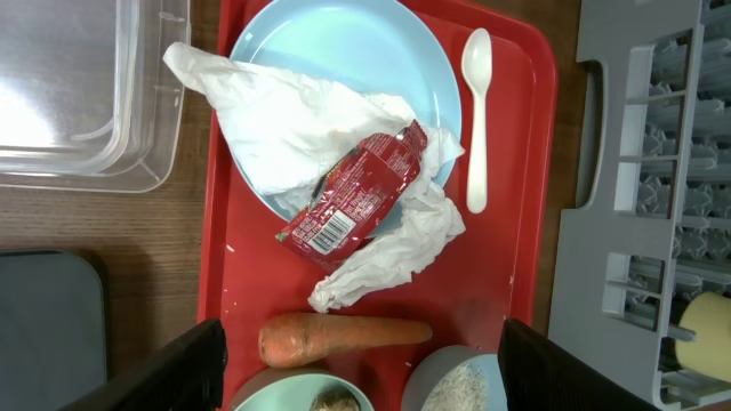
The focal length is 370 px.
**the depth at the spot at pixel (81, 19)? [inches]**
8.7 in.

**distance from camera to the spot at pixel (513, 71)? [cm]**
34.5 cm.

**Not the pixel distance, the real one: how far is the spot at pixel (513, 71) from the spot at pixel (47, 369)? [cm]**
42.3 cm.

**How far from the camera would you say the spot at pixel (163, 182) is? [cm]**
24.8 cm.

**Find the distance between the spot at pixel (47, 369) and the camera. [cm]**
22.9 cm.

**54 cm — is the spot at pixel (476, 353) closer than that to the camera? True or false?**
True.

